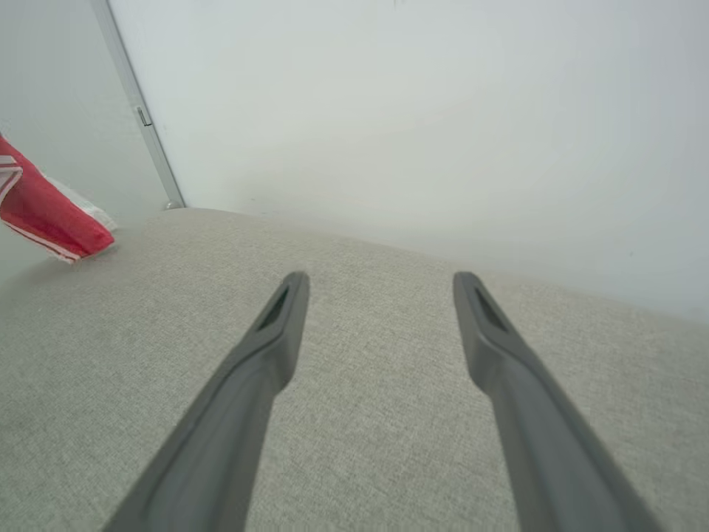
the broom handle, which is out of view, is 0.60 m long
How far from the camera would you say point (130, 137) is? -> Approximately 84.1 centimetres
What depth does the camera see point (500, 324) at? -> Approximately 8.4 centimetres
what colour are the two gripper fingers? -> grey
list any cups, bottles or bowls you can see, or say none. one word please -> none
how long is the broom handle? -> 0.60 m
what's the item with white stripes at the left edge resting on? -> the grey speckled surface
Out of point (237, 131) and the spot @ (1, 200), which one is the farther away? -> Point (237, 131)
